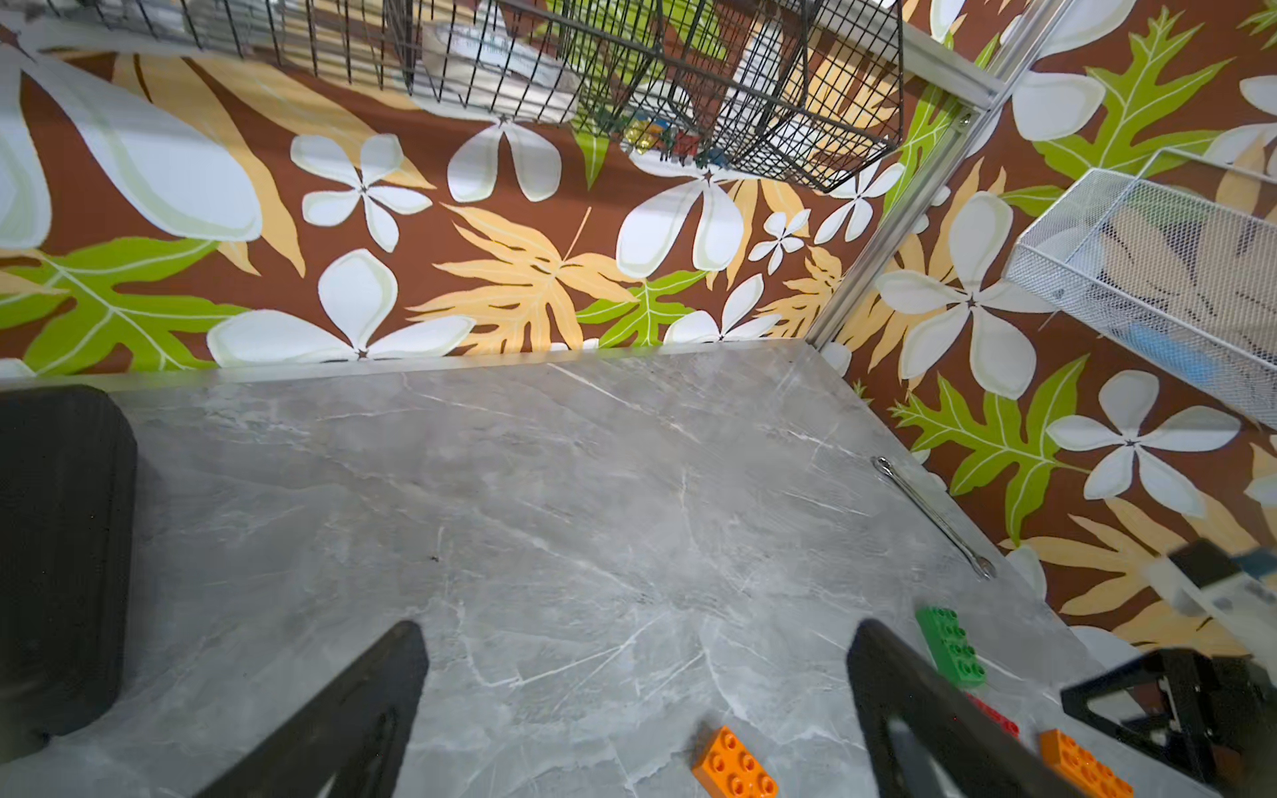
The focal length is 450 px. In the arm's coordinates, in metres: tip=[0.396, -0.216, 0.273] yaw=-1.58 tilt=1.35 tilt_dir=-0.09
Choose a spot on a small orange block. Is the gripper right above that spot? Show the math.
Small orange block: at (729, 771)
Where the gripper would land: below the image
Offset right in the image ≈ 0.148 m
Offset up in the image ≈ 0.035 m
Image right, in the arm's axes = (cos(yaw), sin(yaw)) = (cos(-1.58), sin(-1.58)) = (-0.009, -1.000)
Image up, in the arm's axes = (-sin(yaw), cos(yaw)) = (1.000, -0.009)
Move = offset right · image right + offset up · image up = 0.148 · (-0.009, -1.000) + 0.035 · (1.000, -0.009) = (0.034, -0.148) m
Target = tip + move = (0.396, -0.216) + (0.034, -0.148) = (0.430, -0.364) m
Distance to move = √(0.034² + (-0.148)²) = 0.152 m
Lined up (within 0.02 m)? 0.152 ≥ 0.02, so no
